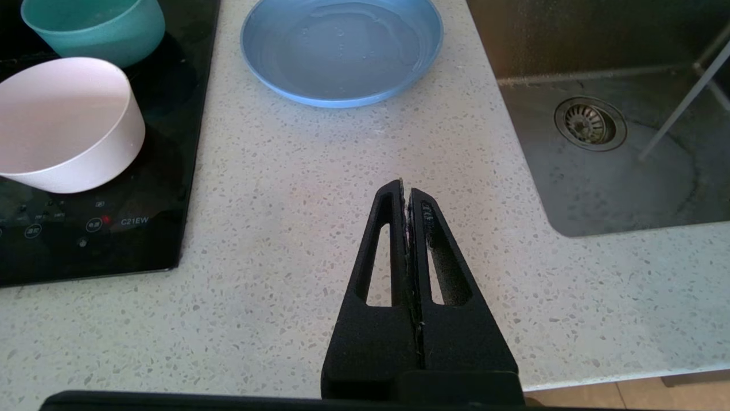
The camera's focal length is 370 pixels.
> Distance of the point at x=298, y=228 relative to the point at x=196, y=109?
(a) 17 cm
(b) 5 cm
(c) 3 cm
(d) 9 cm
a
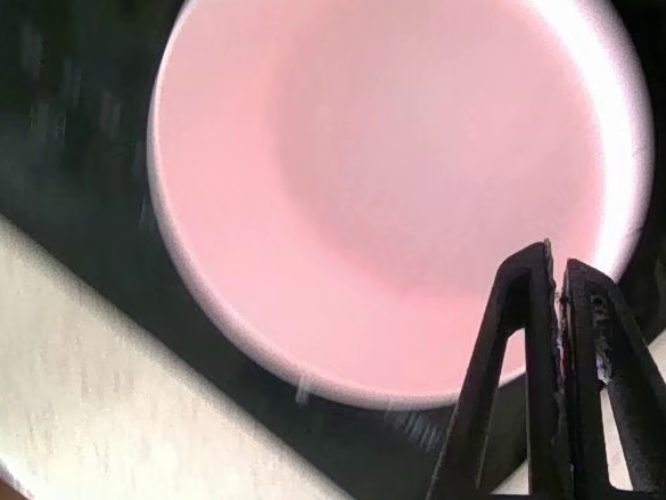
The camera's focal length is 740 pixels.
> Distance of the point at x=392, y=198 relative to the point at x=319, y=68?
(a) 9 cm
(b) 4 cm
b
